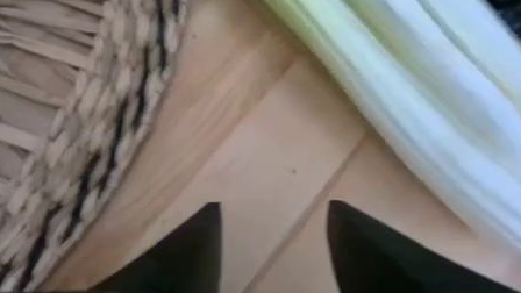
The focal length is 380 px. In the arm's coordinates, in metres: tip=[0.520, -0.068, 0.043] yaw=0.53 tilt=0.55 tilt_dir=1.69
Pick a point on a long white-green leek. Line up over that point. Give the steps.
Long white-green leek: pixel (480, 159)
Where the gripper would land: (240, 217)
Error right in the picture ≈ 0.082 m
Error up in the picture ≈ 0.020 m
Picture right, in the arm's axes = (cos(yaw), sin(yaw)) = (cos(0.53), sin(0.53)) = (0.863, 0.506)
Picture up, in the arm's axes = (-sin(yaw), cos(yaw)) = (-0.506, 0.863)
Move = error right × picture right + error up × picture up = 0.082 × (0.863, 0.506) + 0.020 × (-0.506, 0.863) = (0.061, 0.059) m
Goal = tip + move = (0.520, -0.068) + (0.061, 0.059) = (0.581, -0.009) m
Distance to move = √(0.061² + 0.059²) = 0.085 m
Lined up before the move (within 0.02 m)? 0.085 ≥ 0.02, so no
